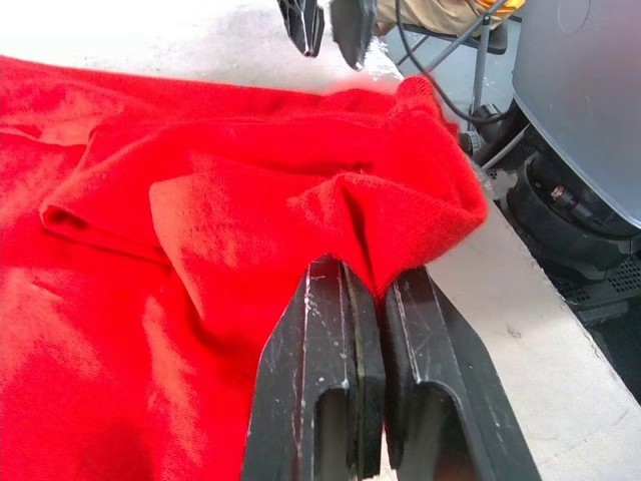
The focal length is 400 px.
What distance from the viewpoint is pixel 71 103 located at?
174 mm

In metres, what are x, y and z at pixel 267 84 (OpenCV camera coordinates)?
(-0.033, -0.095, 0.241)

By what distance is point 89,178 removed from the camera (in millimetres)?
132

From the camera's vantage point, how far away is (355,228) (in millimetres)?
78

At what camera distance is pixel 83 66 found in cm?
22.7

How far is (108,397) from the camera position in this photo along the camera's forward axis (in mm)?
107

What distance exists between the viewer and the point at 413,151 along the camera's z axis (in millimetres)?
87

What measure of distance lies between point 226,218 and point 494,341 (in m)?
0.11

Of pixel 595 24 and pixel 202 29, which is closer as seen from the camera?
pixel 595 24

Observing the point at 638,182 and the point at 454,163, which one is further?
the point at 638,182

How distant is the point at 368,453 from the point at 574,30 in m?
0.19

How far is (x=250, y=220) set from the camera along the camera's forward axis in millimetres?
109

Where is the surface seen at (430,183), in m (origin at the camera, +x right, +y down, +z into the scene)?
(0.023, -0.012, 0.083)

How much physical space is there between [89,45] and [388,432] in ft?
0.92

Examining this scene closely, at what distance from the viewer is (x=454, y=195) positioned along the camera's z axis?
0.08 metres

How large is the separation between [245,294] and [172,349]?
1.03 inches

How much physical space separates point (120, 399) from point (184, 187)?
6.2 cm

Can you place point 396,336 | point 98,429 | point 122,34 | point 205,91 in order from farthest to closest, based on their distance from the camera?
1. point 122,34
2. point 205,91
3. point 98,429
4. point 396,336

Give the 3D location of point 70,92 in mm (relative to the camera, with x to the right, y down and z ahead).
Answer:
(-114, -67, 178)

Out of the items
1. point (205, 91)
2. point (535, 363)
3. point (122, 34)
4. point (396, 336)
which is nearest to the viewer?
point (396, 336)

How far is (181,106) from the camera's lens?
0.18m

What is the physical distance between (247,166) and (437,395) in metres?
0.10

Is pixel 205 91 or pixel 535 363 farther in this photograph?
pixel 205 91
